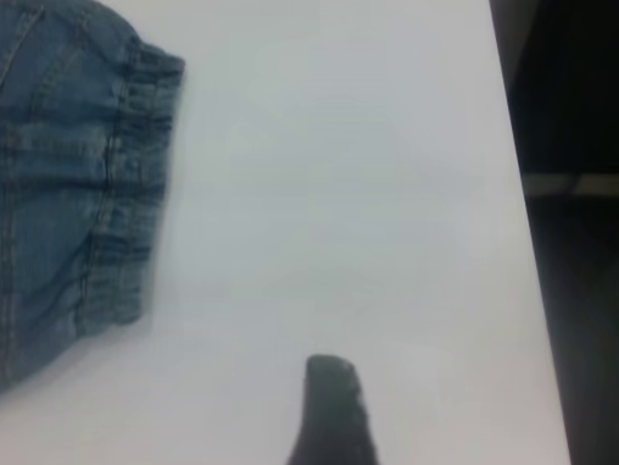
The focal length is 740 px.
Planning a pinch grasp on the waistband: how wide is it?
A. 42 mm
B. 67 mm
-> A
